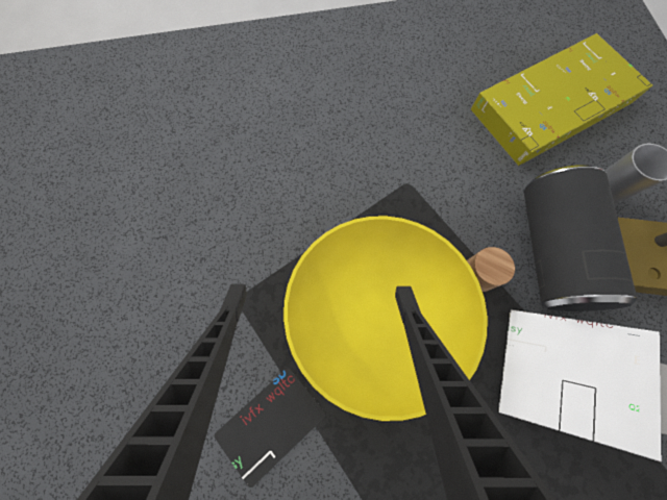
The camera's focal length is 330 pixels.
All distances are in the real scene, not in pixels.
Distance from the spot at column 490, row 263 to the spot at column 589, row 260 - 0.072 metres
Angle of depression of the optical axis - 73 degrees
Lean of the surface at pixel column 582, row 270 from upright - 56 degrees
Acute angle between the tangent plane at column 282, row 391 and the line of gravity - 90 degrees
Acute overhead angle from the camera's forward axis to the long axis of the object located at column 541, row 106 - 59 degrees
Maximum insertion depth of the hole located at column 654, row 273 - 0.003 metres
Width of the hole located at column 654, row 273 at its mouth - 0.011 metres
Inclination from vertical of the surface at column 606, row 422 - 60 degrees
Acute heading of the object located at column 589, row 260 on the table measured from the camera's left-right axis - 88 degrees
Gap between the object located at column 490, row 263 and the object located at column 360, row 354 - 0.009 metres
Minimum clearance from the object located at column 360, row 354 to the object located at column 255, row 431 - 0.030 metres
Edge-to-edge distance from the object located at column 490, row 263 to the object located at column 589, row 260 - 0.026 metres
